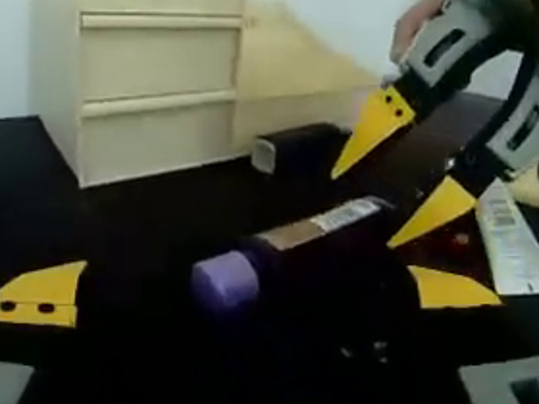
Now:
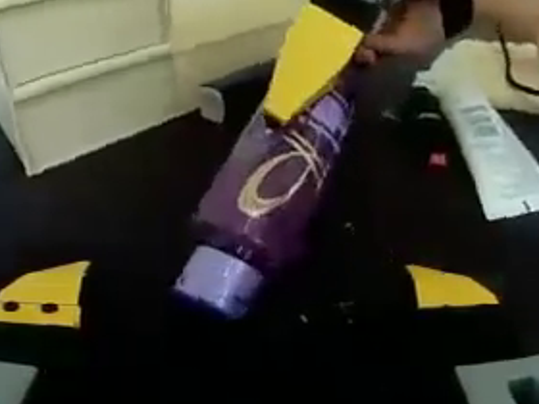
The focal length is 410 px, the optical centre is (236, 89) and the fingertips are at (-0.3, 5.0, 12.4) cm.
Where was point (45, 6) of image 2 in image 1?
[130, 34]
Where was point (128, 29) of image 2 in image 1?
[200, 71]
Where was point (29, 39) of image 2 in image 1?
[110, 61]
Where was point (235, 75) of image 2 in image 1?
[287, 133]
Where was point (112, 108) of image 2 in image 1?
[171, 141]
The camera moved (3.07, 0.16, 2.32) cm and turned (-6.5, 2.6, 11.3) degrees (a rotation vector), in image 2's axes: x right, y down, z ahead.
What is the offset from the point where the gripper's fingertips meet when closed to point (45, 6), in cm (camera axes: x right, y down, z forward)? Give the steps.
Same point in image 1: (130, 34)
Lens distortion: too large to triangulate
Depth ~ 23.9 cm
Right of the camera ~ -12.3 cm
Down from the camera ~ -5.3 cm
Offset = (right, down, depth) - fingertips = (-12.3, -5.3, 23.9) - (-0.3, 5.0, 12.4) = (-12.0, -10.3, 11.5) cm
Between the fingers? no
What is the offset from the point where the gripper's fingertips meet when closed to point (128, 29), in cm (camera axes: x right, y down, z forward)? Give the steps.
Same point in image 1: (200, 71)
Lens distortion: too large to triangulate
Depth ~ 28.2 cm
Right of the camera ~ -7.7 cm
Down from the camera ~ -4.2 cm
Offset = (right, down, depth) - fingertips = (-7.7, -4.2, 28.2) - (-0.3, 5.0, 12.4) = (-7.4, -9.2, 15.8) cm
Between the fingers? no
